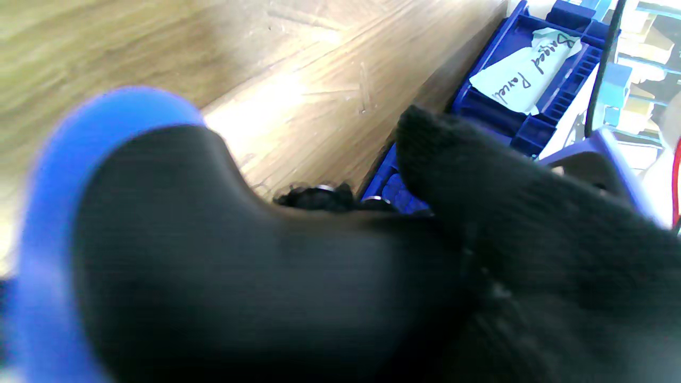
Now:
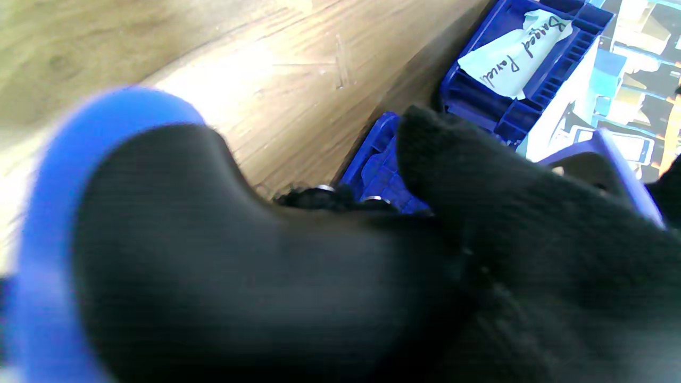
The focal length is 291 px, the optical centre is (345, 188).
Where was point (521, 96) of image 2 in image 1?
[535, 111]
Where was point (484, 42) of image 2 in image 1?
[495, 61]
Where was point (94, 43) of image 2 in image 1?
[153, 84]
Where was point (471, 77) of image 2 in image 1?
[483, 94]
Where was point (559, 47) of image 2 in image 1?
[569, 63]
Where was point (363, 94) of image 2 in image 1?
[383, 116]
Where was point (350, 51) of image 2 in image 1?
[372, 77]
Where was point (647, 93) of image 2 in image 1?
[655, 103]
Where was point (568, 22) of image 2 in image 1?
[577, 39]
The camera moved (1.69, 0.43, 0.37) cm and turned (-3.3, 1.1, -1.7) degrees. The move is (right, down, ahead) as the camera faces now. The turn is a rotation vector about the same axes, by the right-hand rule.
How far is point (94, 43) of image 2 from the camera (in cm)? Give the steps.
Same point in image 1: (153, 84)
Lens distortion: small
Without the rotation = (153, 84) rotated by (3.3, -1.1, 1.7) degrees = (144, 57)
Disparity in x = 144 - 94 = 50 px
Pixels from centre = 144 - 345 = -201 px
Depth = (focal length × move right - pixels from centre × move ahead) / disparity = (291 × 1.69 - (-201) × 0.37) / 50 = (491.79 - (-74.37)) / 50 = 566.16 / 50 = 11.3 cm
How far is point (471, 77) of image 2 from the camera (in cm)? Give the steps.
Same point in image 1: (483, 94)
Lens distortion: small
Without the rotation = (483, 94) rotated by (3.3, -1.1, 1.7) degrees = (482, 80)
Disparity in x = 482 - 471 = 11 px
Pixels from centre = 482 - 345 = 137 px
Depth = (focal length × move right - pixels from centre × move ahead) / disparity = (291 × 1.69 - 137 × 0.37) / 11 = (491.79 - 50.69) / 11 = 441.1 / 11 = 40.1 cm
